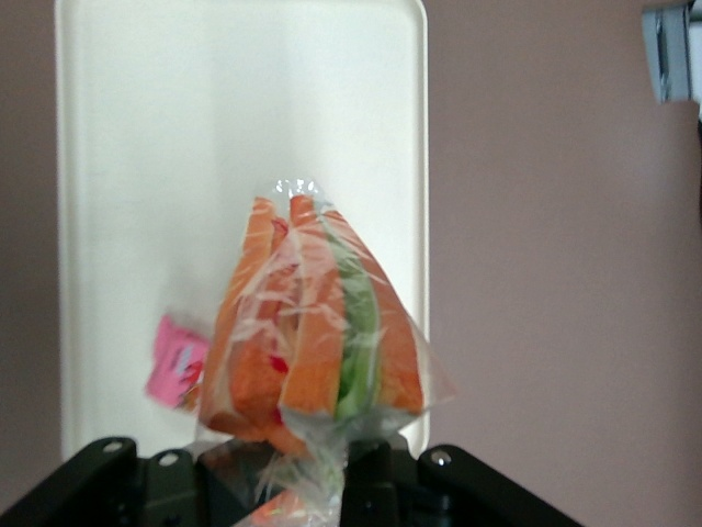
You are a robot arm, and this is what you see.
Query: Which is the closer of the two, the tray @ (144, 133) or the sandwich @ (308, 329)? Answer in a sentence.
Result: The sandwich is closest.
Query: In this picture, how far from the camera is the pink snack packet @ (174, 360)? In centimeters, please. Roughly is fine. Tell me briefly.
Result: About 28 cm from the camera.
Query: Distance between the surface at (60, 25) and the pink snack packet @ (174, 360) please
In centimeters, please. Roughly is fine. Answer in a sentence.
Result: The distance is about 26 cm.
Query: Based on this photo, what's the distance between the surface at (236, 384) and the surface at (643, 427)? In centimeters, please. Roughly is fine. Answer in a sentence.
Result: It's about 38 cm.
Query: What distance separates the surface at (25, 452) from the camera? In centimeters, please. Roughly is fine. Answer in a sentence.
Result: It's about 31 cm away.
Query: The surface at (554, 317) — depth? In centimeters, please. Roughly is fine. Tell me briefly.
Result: About 34 cm from the camera.
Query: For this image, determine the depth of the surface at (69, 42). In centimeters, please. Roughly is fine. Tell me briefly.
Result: Approximately 31 cm.
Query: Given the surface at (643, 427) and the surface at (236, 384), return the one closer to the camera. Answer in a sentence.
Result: The surface at (236, 384) sits closer.
